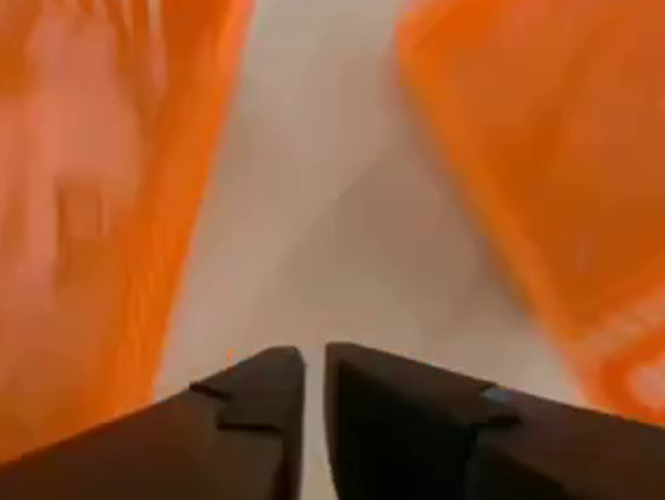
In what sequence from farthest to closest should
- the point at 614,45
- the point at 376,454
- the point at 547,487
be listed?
the point at 614,45 → the point at 376,454 → the point at 547,487

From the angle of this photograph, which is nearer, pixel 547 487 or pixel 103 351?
pixel 547 487

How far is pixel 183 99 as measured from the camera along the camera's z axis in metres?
0.20

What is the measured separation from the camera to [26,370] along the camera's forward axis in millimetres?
201

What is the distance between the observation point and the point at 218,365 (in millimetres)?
212

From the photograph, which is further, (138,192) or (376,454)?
(138,192)

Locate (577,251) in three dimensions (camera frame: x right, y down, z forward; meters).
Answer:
(0.069, 0.000, 0.229)

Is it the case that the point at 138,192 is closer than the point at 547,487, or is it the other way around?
the point at 547,487

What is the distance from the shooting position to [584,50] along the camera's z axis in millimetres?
218

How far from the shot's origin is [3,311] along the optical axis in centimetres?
19.7

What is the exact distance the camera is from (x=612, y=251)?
23.1 cm

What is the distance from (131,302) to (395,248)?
76mm

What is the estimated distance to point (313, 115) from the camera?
0.21m

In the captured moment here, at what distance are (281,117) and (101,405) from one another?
0.311ft

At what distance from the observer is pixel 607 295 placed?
23.3 centimetres

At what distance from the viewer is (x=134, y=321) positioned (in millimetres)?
205

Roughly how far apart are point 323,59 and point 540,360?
0.359 ft

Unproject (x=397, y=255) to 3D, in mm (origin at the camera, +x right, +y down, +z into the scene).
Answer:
(18, 2, 219)

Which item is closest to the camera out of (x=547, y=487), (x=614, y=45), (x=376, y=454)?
(x=547, y=487)

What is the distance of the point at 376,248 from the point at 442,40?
0.194ft

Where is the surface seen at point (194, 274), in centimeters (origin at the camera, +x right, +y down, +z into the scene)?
(-3.9, 0.7, 20.8)

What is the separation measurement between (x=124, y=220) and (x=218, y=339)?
0.04m

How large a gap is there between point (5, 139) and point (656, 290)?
7.52 inches
